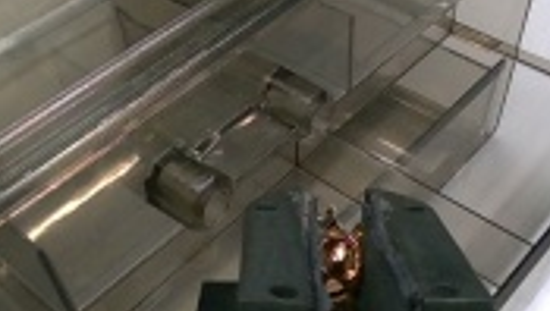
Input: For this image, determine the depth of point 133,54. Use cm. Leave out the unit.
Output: 10.2
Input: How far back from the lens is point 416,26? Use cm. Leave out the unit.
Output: 15.4
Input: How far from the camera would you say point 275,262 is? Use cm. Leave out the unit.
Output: 8.6
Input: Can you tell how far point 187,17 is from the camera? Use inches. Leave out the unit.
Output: 4.2
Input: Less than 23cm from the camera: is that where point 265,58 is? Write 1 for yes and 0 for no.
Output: 1
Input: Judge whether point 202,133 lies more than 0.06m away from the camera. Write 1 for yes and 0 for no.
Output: 1
